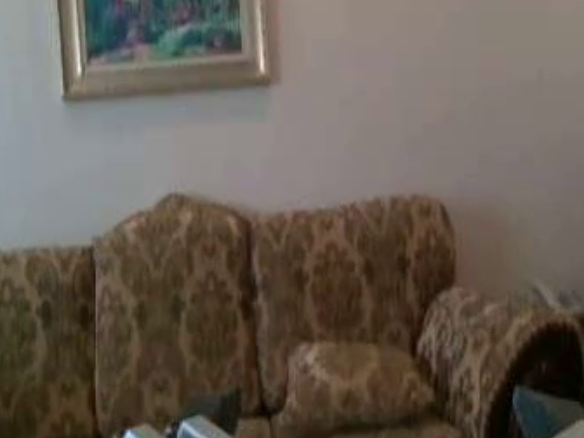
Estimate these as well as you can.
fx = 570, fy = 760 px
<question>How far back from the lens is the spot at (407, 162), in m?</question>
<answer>Close to 2.359 m.</answer>
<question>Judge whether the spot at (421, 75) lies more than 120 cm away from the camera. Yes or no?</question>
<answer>Yes</answer>
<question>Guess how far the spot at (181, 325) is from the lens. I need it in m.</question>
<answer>Close to 1.955 m.</answer>
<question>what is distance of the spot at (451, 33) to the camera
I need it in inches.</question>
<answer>Depth: 93.8 in.</answer>
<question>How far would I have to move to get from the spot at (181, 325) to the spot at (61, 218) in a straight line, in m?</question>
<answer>About 0.649 m apart.</answer>
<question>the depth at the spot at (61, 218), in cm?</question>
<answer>The depth is 225.2 cm.</answer>
